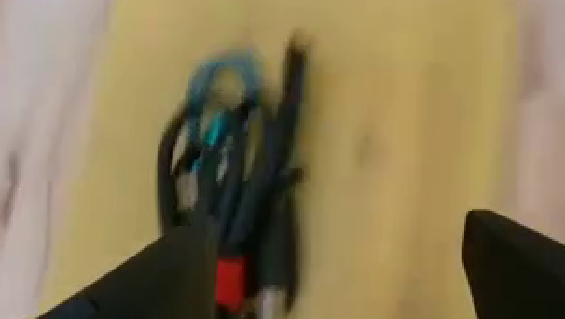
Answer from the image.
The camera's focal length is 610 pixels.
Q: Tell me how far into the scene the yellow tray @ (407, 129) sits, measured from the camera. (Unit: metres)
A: 0.235 metres
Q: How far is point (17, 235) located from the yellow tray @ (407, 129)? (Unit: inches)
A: 6.7 inches
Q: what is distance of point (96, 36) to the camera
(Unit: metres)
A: 0.272 metres
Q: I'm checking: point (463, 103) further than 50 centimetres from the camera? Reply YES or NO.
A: NO
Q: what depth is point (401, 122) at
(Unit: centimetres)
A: 23.6 centimetres
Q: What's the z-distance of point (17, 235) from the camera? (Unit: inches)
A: 10.2 inches
